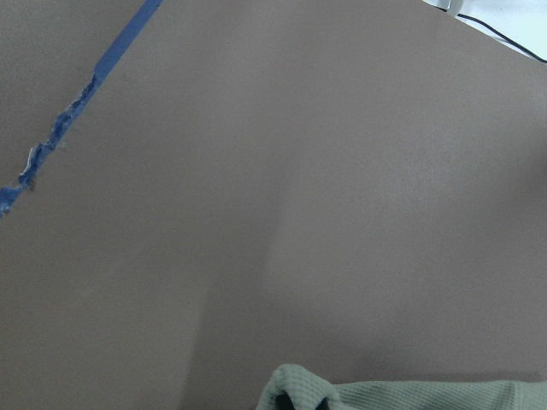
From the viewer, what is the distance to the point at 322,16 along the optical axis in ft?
1.016

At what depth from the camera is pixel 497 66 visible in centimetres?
33.4

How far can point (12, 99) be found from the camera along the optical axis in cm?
23.9

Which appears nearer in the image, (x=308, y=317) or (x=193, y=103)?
(x=308, y=317)

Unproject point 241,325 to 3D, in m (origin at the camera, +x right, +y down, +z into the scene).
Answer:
(-0.019, 0.068, 0.227)

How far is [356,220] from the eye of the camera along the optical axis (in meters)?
0.263

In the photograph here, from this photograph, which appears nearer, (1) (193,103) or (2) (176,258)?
(2) (176,258)

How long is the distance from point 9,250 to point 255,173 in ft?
0.475

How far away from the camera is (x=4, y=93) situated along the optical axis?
0.239 metres

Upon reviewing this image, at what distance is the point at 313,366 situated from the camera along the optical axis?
0.229 m

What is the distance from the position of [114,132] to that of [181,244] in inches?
3.24

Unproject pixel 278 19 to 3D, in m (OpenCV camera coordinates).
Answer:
(0.003, -0.142, 0.300)

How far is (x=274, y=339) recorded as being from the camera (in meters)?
0.229

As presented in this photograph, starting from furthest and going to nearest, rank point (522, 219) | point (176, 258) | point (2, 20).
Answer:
point (522, 219), point (2, 20), point (176, 258)

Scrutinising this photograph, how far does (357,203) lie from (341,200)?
0.038ft

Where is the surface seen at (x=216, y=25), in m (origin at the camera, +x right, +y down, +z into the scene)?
(-0.041, -0.132, 0.287)

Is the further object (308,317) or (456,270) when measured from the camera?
(456,270)

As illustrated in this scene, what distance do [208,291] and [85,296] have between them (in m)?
0.065

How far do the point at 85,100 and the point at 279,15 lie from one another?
0.154 meters

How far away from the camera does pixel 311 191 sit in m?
0.263

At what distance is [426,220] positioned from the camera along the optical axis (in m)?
0.274

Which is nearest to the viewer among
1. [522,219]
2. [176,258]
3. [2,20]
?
[176,258]

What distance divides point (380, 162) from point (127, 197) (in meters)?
0.170
